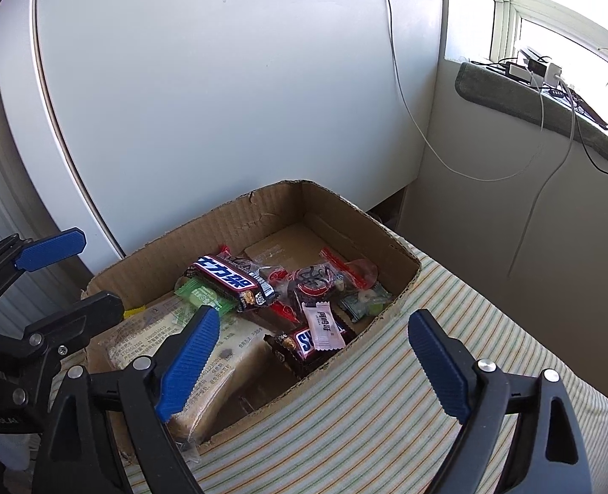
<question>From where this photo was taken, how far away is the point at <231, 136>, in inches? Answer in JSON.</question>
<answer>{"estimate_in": 9.8}</answer>
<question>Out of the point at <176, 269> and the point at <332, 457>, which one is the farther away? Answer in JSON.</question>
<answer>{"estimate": "point at <176, 269>"}</answer>
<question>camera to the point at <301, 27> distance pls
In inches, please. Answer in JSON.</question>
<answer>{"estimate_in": 8.3}</answer>
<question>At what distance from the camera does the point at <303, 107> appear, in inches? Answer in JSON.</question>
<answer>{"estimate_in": 11.2}</answer>
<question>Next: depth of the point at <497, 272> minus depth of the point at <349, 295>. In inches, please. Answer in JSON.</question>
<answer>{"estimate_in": 10.7}</answer>
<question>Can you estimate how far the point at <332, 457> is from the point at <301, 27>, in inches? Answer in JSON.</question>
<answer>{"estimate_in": 15.7}</answer>
